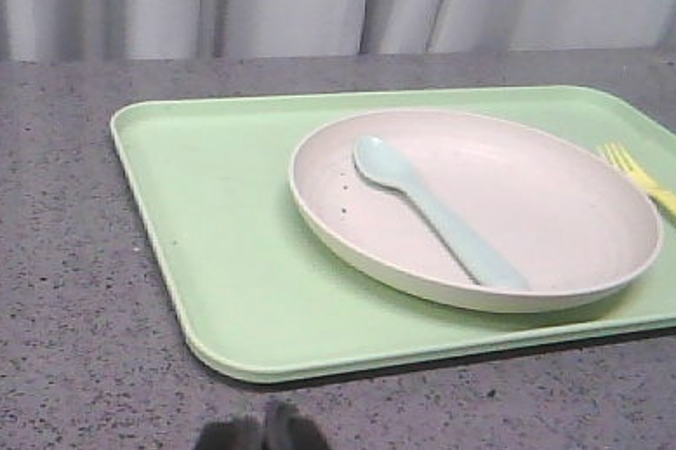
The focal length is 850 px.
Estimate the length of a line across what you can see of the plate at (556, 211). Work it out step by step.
True size ≈ 19.1 cm
Edge pixels: (291, 178), (660, 245)
Size in the image = √((660 - 291)² + (245 - 178)²) = 375 px
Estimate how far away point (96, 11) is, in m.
0.653
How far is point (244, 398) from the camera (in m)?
0.356
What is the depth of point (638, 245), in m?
0.443
